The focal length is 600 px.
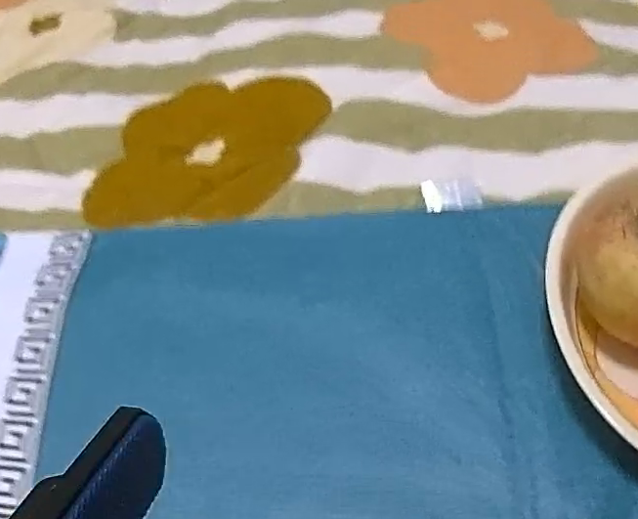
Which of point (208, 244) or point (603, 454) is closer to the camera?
point (603, 454)

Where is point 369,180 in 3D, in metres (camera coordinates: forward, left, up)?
(0.607, -0.051, 0.081)

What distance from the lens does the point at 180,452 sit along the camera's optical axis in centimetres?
26.3

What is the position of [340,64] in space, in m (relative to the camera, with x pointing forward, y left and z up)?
(0.728, -0.023, 0.243)

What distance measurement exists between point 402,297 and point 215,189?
0.371 metres

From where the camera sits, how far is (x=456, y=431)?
0.253 meters

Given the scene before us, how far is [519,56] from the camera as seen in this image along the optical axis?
0.723m

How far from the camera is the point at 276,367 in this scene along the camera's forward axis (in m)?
0.285

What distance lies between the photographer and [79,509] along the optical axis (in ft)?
0.266

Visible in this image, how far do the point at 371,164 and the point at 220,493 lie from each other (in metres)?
0.435

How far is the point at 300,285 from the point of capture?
1.033 ft

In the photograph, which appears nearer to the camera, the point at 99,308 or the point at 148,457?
the point at 148,457

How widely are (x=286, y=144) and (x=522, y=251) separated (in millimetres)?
389

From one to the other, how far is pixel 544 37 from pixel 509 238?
1.812 feet

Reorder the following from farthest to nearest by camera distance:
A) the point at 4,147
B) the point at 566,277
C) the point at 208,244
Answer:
the point at 4,147 > the point at 208,244 > the point at 566,277

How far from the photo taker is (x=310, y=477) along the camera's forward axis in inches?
9.81

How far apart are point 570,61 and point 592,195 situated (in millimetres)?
517

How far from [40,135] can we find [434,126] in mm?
516

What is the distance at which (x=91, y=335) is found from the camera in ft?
1.009

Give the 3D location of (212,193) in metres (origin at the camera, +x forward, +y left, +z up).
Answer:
(0.626, 0.113, 0.069)

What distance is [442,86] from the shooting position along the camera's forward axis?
696mm

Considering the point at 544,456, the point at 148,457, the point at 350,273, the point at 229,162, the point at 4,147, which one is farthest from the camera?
the point at 4,147

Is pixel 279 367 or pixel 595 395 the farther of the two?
pixel 279 367
